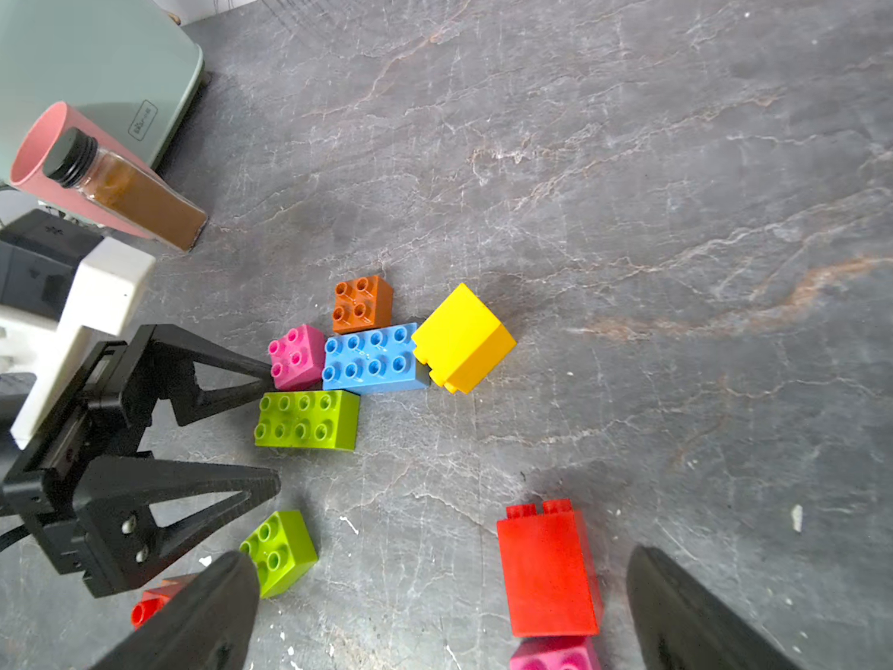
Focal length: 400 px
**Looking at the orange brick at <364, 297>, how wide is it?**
3.6 cm.

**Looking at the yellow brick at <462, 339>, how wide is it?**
4.1 cm.

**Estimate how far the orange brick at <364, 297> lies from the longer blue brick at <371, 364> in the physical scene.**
4.4 cm.

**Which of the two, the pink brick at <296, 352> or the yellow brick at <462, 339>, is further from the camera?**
The pink brick.

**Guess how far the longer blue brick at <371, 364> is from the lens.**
22.8 cm.

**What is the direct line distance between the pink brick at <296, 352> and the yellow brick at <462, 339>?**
11.8 cm.

